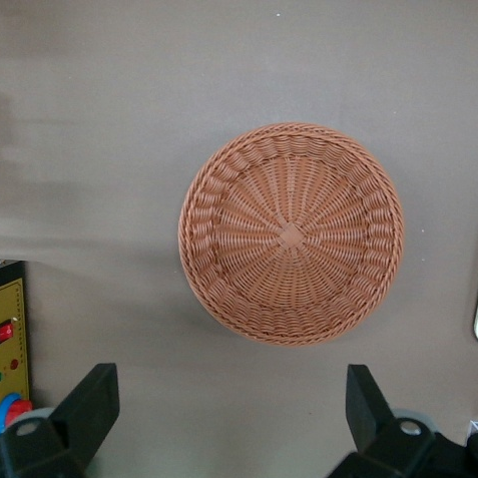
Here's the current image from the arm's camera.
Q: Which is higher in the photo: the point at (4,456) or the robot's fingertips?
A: the robot's fingertips
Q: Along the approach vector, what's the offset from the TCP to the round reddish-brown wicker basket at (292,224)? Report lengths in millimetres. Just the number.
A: 389
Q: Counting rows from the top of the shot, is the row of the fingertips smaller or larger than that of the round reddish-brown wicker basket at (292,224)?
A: larger
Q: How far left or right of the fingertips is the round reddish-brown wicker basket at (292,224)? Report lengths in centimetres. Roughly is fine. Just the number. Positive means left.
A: -5
